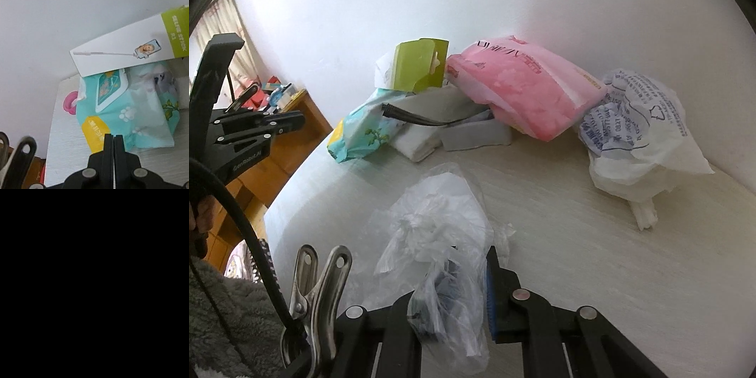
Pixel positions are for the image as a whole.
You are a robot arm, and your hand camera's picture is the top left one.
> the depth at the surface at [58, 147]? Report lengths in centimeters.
Its depth is about 27.3 cm.
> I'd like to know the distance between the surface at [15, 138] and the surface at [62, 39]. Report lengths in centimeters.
Straight line: 65.9 cm.
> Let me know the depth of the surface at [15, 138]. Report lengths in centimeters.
75.6 cm or so.
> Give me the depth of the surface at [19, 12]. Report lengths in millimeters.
Somewhere near 237 mm.
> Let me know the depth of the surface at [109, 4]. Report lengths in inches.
Depth: 8.9 in.
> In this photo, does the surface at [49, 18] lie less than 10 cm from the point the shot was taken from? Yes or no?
No
